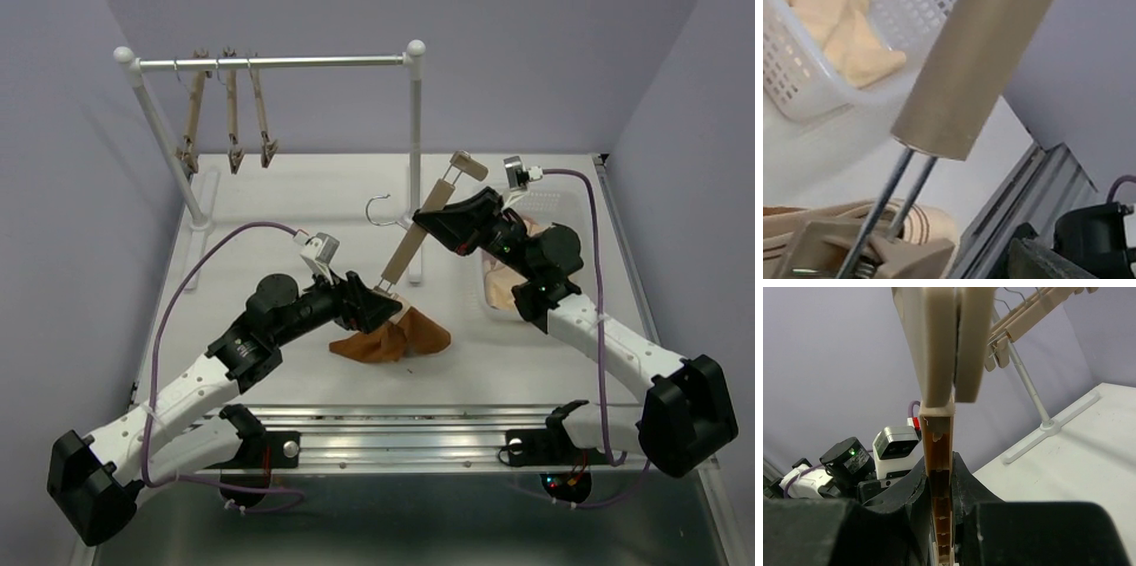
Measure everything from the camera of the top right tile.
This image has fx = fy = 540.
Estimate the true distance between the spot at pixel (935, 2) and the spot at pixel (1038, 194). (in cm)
27.6
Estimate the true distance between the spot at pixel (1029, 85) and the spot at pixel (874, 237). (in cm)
67.8
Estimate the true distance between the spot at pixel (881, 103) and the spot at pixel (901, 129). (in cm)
28.0
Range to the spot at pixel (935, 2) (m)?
0.588
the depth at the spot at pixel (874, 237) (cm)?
13.8
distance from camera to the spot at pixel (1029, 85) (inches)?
31.3
